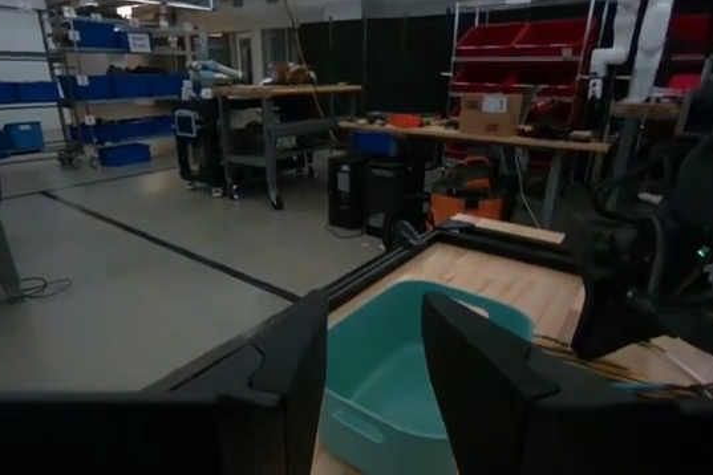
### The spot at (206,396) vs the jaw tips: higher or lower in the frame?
lower

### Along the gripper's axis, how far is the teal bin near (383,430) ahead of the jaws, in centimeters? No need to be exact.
14 cm

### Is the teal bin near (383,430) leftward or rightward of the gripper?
right

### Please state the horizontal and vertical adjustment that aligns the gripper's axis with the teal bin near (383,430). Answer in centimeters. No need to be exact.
right 2 cm, down 17 cm

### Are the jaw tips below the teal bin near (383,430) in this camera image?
no

